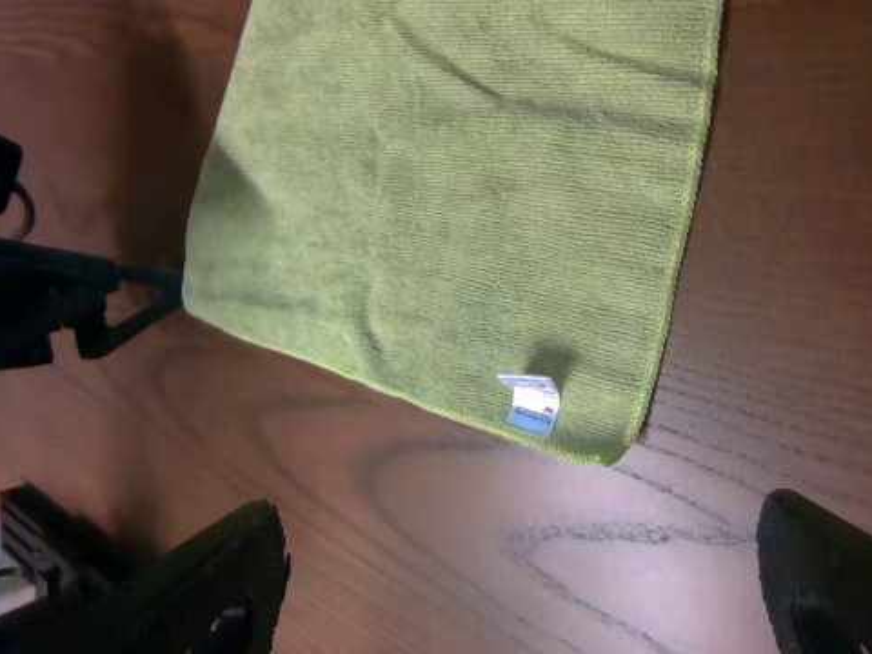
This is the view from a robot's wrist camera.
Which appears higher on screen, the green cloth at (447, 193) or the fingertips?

The green cloth at (447, 193) is higher in the image.

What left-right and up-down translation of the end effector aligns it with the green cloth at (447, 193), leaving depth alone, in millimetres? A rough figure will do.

Adjust 28 mm left and 16 mm up.

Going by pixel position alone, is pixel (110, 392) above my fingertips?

Yes.

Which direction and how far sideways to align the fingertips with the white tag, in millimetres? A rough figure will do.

9 mm right, approximately.

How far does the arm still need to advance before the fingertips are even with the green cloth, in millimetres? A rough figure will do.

Approx. 188 mm.

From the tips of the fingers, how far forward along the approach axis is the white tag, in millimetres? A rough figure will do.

Around 139 mm to go.

